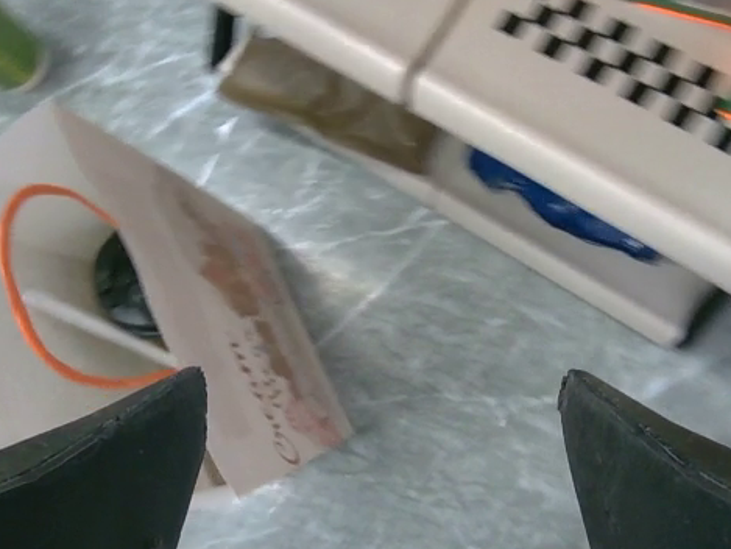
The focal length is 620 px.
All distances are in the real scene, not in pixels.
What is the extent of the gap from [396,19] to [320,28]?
4.1 cm

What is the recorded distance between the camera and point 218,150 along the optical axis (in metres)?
0.588

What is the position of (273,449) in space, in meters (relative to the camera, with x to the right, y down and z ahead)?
(-0.049, 0.094, 0.329)

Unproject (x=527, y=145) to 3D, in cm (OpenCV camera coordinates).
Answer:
(8.2, -6.5, 30.8)

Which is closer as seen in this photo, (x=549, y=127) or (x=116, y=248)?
(x=549, y=127)

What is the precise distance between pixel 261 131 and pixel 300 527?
357mm

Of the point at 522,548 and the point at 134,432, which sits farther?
the point at 522,548

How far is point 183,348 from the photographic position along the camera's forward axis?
0.937 ft

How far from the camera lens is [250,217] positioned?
1.874ft

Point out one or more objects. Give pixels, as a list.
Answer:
- takeout coffee [130,289]

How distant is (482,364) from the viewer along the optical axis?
1.687ft

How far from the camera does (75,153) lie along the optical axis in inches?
11.60

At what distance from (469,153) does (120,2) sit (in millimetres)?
388

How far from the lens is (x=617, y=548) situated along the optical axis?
0.341 ft

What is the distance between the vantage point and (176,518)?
0.424ft

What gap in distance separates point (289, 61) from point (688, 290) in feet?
1.222

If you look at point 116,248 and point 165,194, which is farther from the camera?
point 116,248

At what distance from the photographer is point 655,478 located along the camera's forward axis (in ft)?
0.290
